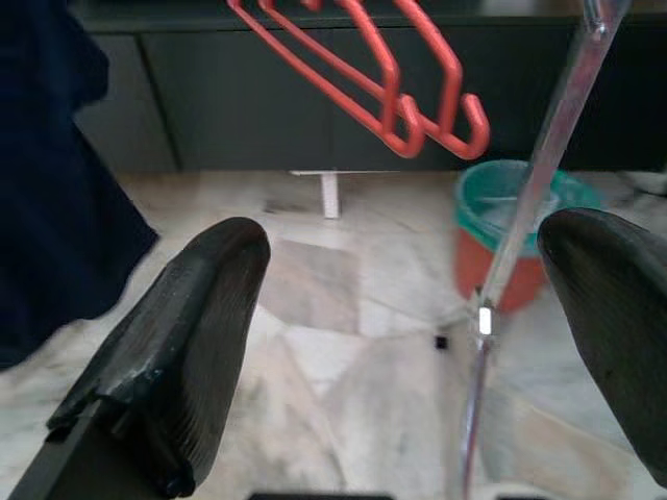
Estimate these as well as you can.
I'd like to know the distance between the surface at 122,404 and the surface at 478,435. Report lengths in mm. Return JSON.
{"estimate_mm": 828}

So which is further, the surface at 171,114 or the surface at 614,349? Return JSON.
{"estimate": "surface at 171,114"}

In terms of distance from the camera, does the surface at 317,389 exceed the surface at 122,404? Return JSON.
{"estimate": true}

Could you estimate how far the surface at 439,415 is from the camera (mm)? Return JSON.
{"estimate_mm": 796}

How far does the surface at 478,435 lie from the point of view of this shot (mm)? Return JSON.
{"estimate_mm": 769}

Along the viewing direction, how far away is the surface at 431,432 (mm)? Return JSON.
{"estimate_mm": 772}

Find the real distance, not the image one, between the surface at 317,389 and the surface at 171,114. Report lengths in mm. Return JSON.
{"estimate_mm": 657}

